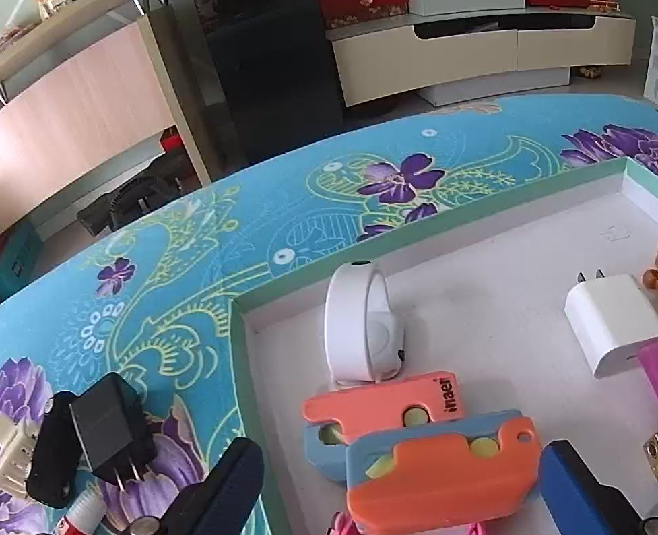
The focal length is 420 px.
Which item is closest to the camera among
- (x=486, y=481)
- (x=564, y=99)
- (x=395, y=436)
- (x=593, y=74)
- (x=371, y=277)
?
(x=486, y=481)

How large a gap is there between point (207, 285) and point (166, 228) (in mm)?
98

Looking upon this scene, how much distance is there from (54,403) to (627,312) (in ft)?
1.053

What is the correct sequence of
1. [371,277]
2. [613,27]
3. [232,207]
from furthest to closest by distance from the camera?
[613,27], [232,207], [371,277]

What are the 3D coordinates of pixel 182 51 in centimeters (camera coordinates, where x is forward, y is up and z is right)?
(110.0, 67.1, -47.1)

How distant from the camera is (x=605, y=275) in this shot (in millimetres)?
204

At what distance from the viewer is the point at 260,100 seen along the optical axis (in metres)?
1.134

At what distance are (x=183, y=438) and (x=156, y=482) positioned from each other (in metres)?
0.030

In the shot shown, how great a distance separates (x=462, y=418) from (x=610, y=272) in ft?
0.473

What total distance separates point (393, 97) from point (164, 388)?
1.395 metres

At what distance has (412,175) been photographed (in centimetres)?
31.0

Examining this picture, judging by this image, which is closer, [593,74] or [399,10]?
[399,10]

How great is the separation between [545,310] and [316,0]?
110.1cm

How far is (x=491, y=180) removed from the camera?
0.947 feet

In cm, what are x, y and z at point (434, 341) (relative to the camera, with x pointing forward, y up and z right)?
(20.4, -3.8, 5.4)

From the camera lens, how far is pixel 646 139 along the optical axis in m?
0.292

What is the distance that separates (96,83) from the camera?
1077mm

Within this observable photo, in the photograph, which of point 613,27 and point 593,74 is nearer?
point 613,27

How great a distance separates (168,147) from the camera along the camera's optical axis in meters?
1.311

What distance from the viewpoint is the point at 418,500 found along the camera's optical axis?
0.112m

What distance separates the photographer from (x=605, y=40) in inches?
48.23

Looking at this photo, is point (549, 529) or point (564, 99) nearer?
point (549, 529)

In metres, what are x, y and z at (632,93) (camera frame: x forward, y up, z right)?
(1.307, 0.810, 1.227)
